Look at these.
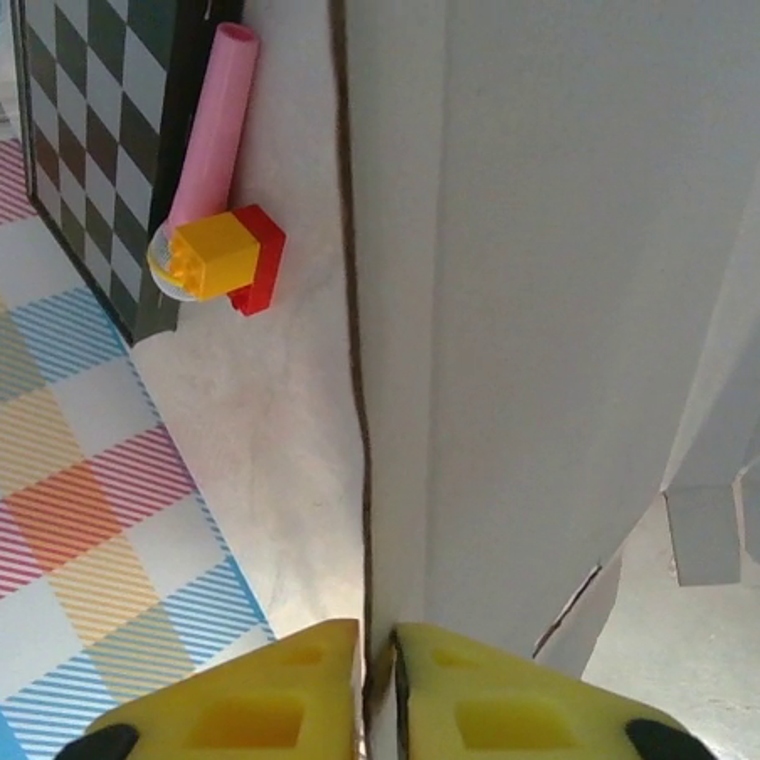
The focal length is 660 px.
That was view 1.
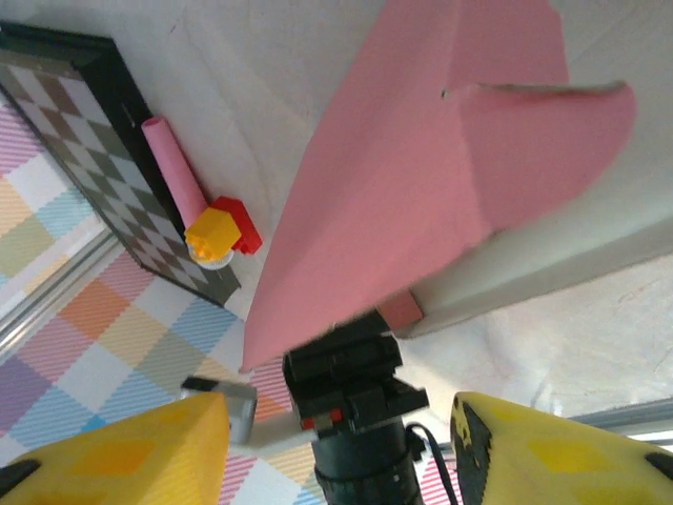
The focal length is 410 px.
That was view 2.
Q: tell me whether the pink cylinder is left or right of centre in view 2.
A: Left.
